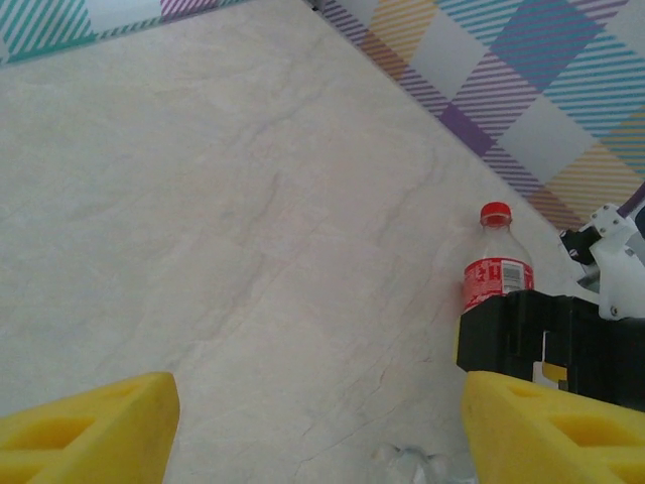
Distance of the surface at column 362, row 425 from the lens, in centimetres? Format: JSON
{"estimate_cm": 31.6}
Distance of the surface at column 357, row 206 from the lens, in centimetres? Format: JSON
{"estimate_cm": 42.0}
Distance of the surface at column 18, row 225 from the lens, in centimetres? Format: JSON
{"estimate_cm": 31.8}
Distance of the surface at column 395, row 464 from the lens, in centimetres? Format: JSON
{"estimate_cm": 30.3}
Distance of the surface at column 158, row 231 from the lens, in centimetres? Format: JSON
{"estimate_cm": 34.8}
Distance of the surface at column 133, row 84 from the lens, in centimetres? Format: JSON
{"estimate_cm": 41.7}
